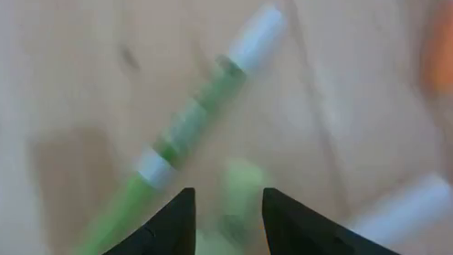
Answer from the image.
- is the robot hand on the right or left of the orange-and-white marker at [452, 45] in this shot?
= left
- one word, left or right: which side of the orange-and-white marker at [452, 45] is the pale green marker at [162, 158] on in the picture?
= left
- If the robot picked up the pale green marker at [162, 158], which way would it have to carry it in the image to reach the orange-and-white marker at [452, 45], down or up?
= up
